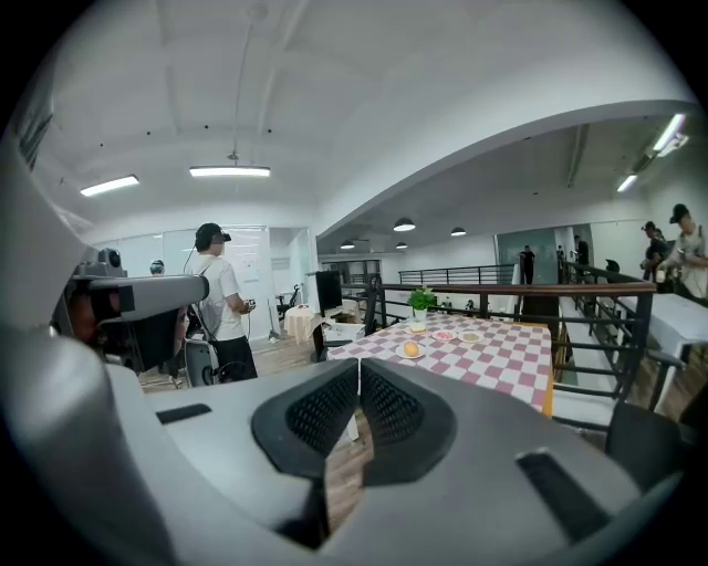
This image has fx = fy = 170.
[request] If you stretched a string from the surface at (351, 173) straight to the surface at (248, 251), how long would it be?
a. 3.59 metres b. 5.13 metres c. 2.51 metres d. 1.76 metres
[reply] c
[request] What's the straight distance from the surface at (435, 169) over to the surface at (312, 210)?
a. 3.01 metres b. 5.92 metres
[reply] a
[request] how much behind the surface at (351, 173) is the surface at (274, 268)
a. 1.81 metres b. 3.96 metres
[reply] a
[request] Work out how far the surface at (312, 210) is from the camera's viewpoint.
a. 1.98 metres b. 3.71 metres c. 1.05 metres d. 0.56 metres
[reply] b
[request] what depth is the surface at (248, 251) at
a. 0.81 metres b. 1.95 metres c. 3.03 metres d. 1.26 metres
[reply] c
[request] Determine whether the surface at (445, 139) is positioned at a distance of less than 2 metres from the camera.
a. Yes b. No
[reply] a
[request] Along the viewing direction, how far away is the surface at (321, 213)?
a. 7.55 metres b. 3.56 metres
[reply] b
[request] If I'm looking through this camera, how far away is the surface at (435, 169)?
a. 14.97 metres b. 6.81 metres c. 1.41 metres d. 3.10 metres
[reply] c
